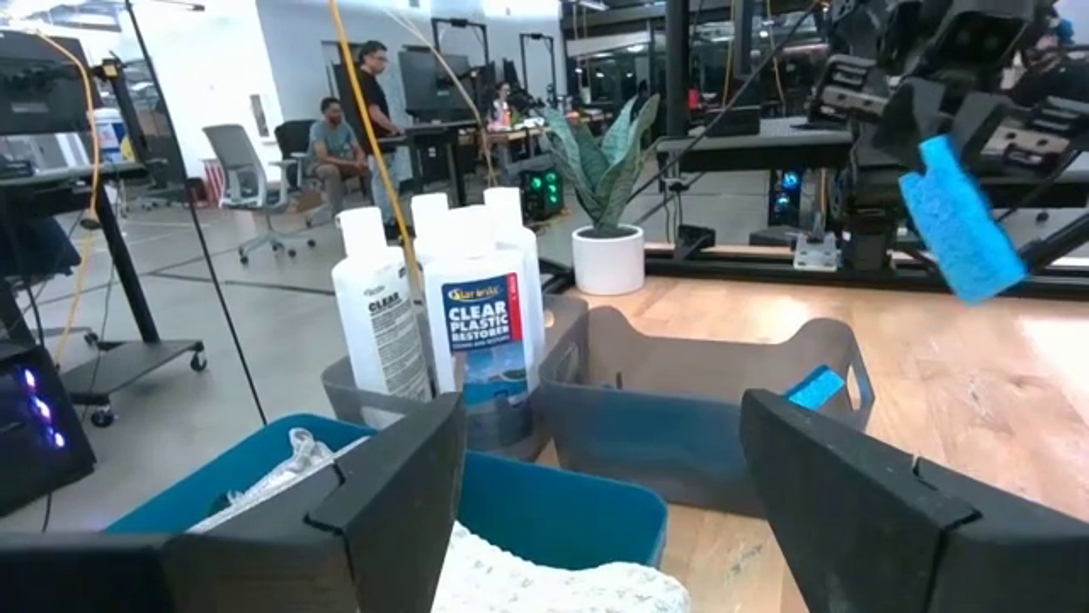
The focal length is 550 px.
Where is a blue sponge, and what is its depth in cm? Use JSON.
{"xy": [980, 264], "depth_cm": 34.2}
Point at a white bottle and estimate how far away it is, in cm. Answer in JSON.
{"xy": [371, 288], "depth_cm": 35.8}
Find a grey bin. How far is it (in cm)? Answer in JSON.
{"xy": [640, 373], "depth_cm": 45.8}
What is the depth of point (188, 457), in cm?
196.4
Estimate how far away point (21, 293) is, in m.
2.48
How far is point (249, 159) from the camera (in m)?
4.26
